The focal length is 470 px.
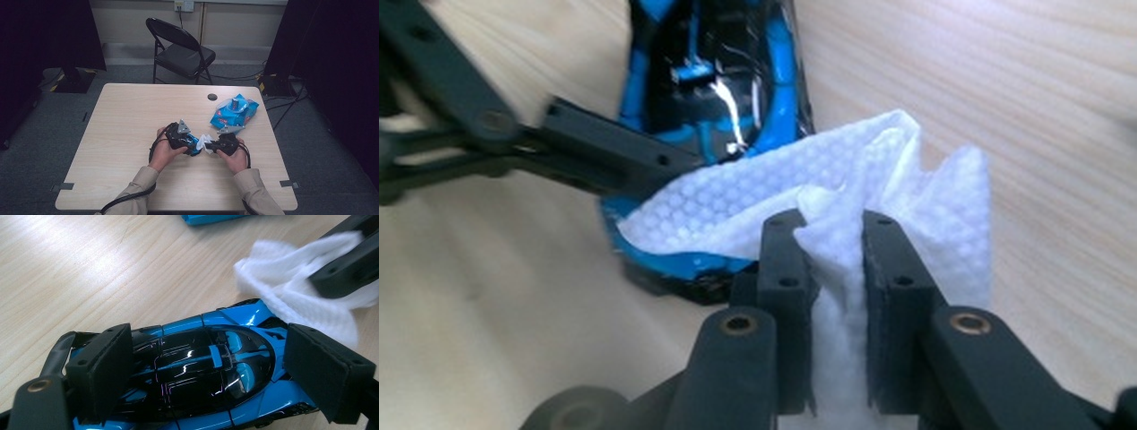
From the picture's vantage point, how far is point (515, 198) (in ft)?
0.608

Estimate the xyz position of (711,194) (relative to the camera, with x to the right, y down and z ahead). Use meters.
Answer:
(-0.010, -0.005, 0.111)

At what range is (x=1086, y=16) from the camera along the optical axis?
0.552ft

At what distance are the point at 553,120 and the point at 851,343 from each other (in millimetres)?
81

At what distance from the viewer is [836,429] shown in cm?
7.7

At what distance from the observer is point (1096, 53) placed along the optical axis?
6.22 inches

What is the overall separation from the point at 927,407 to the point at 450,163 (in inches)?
4.15

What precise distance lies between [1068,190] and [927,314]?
3.86 inches

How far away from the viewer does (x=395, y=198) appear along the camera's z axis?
105 millimetres

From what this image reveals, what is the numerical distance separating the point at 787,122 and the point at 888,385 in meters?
0.088

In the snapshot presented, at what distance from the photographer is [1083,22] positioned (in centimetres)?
16.7

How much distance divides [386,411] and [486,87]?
0.363ft

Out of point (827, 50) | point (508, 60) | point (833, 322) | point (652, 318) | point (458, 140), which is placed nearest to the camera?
point (833, 322)

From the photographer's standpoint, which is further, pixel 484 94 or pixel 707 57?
pixel 707 57

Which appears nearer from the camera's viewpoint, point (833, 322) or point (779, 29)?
point (833, 322)

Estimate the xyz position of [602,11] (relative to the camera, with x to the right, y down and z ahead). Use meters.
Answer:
(-0.079, -0.103, 0.245)

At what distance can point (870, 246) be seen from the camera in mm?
78

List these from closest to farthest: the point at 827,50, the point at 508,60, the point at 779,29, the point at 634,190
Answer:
the point at 634,190 → the point at 779,29 → the point at 827,50 → the point at 508,60

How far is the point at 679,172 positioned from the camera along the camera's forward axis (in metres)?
0.120

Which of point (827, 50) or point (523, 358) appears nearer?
point (523, 358)

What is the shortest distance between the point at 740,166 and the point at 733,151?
0.103 ft

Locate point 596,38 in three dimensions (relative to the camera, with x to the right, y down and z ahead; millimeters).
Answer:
(-77, -85, 233)

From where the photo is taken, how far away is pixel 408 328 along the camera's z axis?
0.163 metres
